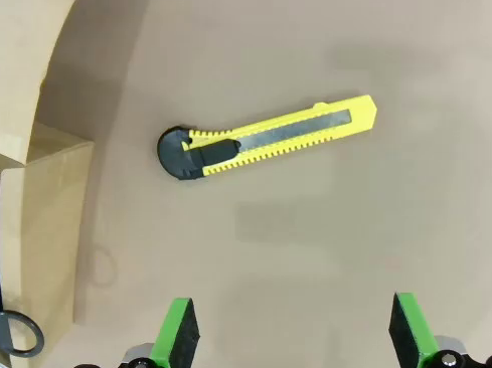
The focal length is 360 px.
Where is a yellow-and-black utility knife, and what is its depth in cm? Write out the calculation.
Position in the image: (191, 154)
Edges: (159, 157), (373, 121)
Apparent size = sqrt((373 - 159)^2 + (157 - 121)^2) = 217 px
Physical size: about 14.5 cm
Distance = focal length * physical size / apparent size = 360 * 14.5 / 217 = 24.1 cm
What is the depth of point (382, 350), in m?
0.294
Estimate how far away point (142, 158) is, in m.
0.245
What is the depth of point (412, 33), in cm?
21.9
